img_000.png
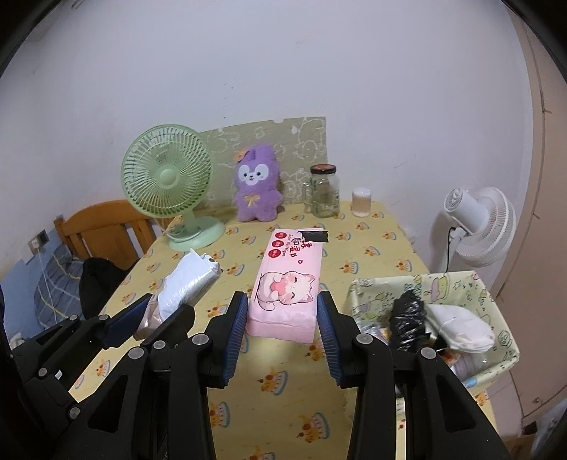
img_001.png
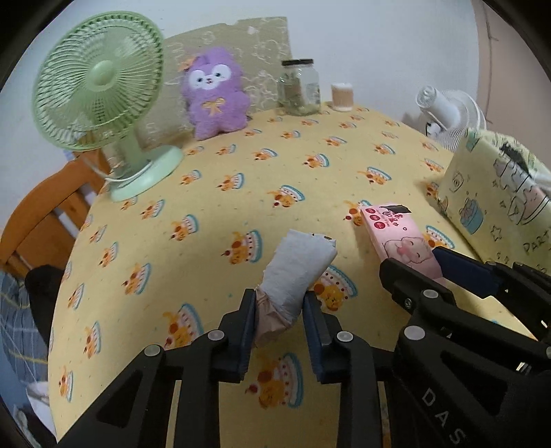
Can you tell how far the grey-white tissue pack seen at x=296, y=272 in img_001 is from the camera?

The depth is 119 mm.

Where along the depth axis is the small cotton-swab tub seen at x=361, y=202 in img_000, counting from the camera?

Roughly 569 mm from the viewpoint.

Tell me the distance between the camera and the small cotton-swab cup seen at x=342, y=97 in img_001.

The camera is 412 mm from the small cotton-swab cup seen at x=342, y=97 in img_001.

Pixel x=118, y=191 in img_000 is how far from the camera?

Somewhere near 700 mm.

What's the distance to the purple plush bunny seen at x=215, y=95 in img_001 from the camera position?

That's 342 mm.

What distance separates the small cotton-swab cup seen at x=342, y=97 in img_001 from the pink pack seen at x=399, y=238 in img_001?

Around 451 mm, point to point.

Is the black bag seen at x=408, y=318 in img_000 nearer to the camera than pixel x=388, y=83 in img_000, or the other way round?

The black bag seen at x=408, y=318 in img_000 is closest.

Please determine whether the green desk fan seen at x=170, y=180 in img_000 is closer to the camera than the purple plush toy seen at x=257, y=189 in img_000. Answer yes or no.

yes

